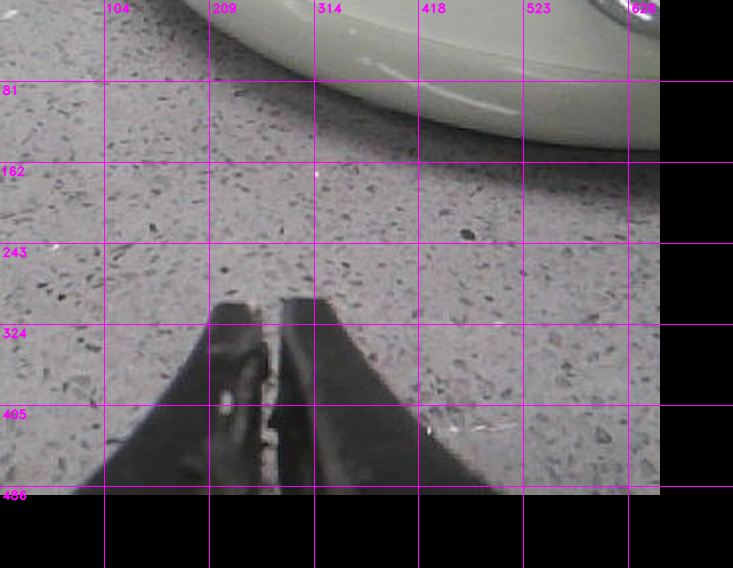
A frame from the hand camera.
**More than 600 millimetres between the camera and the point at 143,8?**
No

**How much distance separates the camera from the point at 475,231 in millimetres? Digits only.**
215

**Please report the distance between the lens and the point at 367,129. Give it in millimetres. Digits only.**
240

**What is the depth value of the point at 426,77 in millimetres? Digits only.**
207

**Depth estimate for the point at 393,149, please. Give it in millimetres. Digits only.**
235

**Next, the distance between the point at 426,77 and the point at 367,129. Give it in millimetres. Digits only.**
35

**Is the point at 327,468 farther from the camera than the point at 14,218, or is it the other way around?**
point at 14,218

